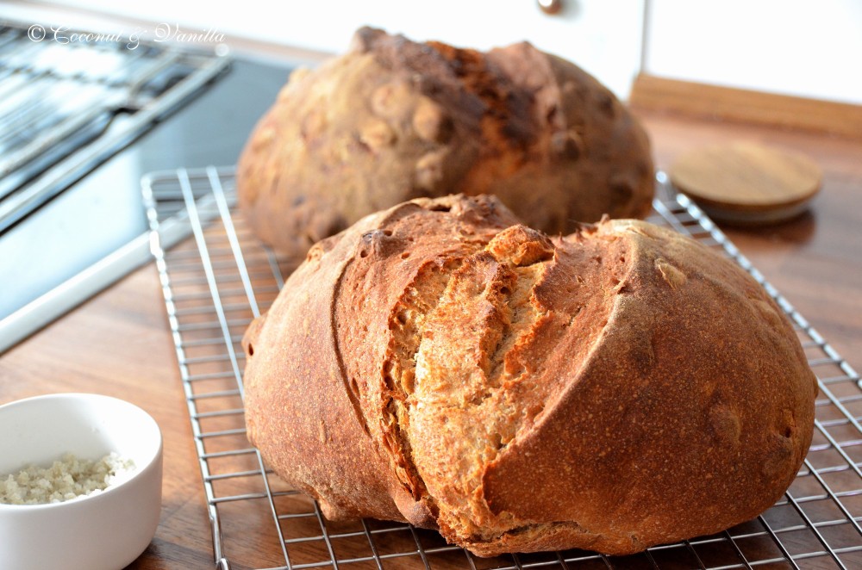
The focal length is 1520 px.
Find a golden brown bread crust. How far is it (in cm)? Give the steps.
Position in the image: (527, 381)
Endpoints: (247, 356), (812, 407)
Size in pixels = √((812 − 247)² + (407 − 356)²) = 567 px
Physical size ≈ 22.3 cm
Depth = focal length × physical size / size in pixels = 1520 × 22.3 / 567 = 59.8 cm
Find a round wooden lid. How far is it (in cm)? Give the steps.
Position in the image: (748, 182)
Endpoints: (669, 173), (819, 187)
Size in pixels = √((819 − 669)² + (187 − 173)²) = 151 px
Physical size ≈ 9.4 cm
Depth = focal length × physical size / size in pixels = 1520 × 9.4 / 151 = 94.6 cm
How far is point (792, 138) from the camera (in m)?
1.074
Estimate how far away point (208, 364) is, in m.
0.767
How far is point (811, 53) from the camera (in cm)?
108.8
